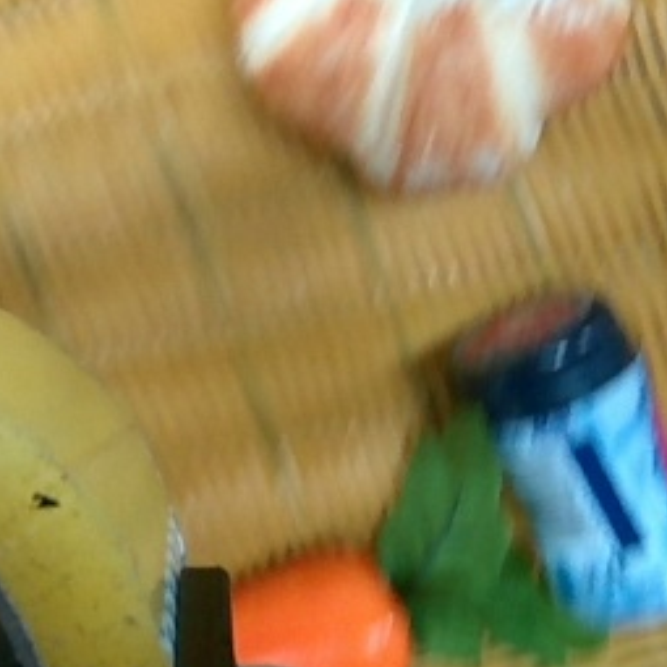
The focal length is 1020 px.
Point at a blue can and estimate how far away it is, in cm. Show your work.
Location: (636, 545)
Endpoints: (518, 498), (666, 425)
Apparent size = √((666 - 518)² + (498 - 425)²) = 165 px
Actual size ≈ 4.2 cm
Depth = focal length × actual size / apparent size = 1020 × 4.2 / 165 = 26.0 cm
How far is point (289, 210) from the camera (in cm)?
29.3
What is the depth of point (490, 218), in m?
0.290
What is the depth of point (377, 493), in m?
0.304
